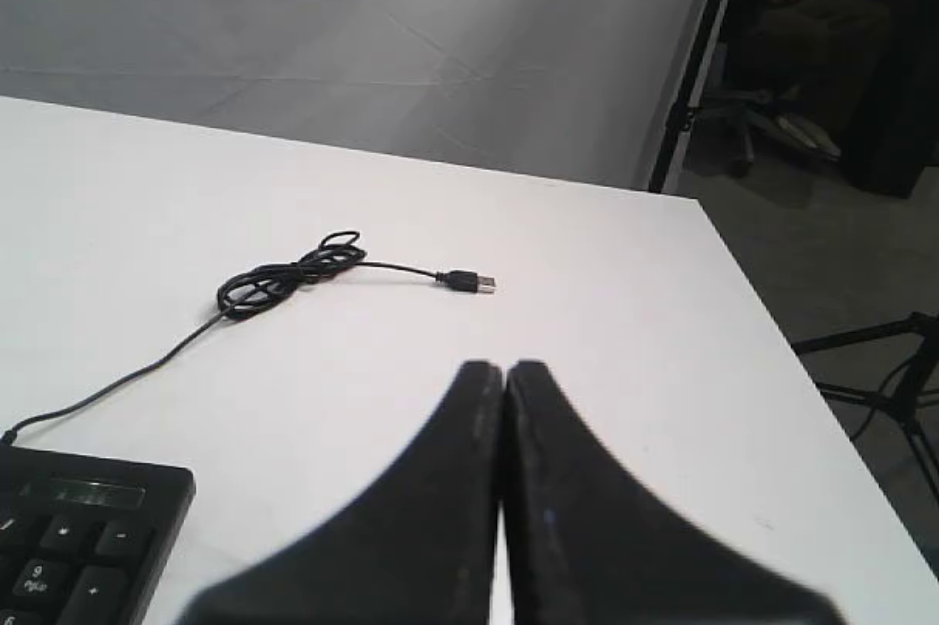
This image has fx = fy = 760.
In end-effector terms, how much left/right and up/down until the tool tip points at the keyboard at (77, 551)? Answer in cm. Left by 13.4cm, then down by 10.6cm
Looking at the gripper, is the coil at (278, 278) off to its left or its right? Left
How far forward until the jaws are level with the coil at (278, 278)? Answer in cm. Roughly 28.6cm
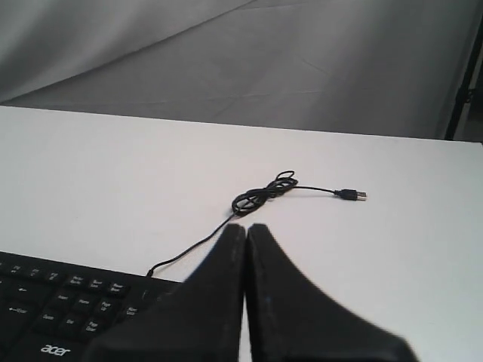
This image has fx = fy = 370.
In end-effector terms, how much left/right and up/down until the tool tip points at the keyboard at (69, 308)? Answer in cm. Left by 12.5cm, then down by 11.9cm
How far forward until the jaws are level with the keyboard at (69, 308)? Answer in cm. Roughly 12.1cm
